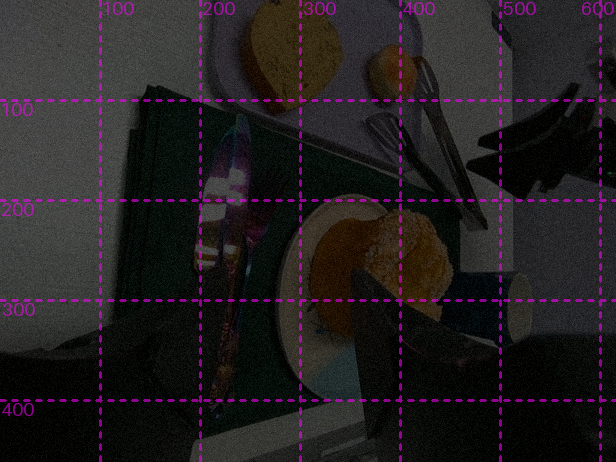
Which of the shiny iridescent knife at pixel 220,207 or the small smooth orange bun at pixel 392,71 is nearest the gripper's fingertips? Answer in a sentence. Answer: In the comparison of the shiny iridescent knife at pixel 220,207 and the small smooth orange bun at pixel 392,71, the gripper's nearest is the shiny iridescent knife.
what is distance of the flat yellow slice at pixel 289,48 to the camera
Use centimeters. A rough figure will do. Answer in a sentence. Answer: The distance from the camera to the flat yellow slice at pixel 289,48 is 33 centimeters.
